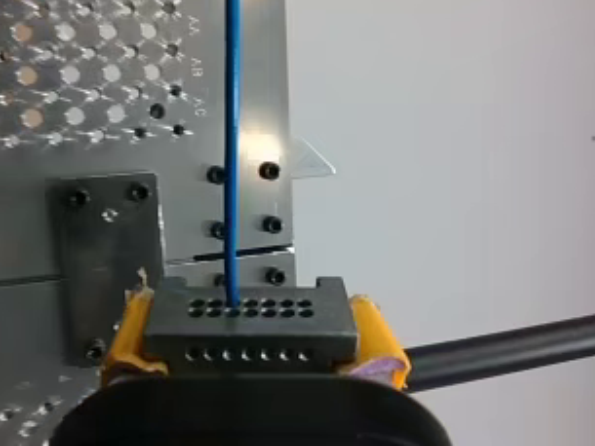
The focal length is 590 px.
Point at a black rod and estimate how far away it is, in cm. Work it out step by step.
Location: (529, 345)
Opposite edges: (527, 328), (534, 366)
Apparent size = sqrt((534 - 527)**2 + (366 - 328)**2) = 39 px
Physical size ~ 2.7 cm
Distance = focal length * physical size / apparent size = 590 * 2.7 / 39 = 40.8 cm
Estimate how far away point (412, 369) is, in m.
0.40
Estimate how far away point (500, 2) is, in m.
0.37
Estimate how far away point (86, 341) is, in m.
0.31
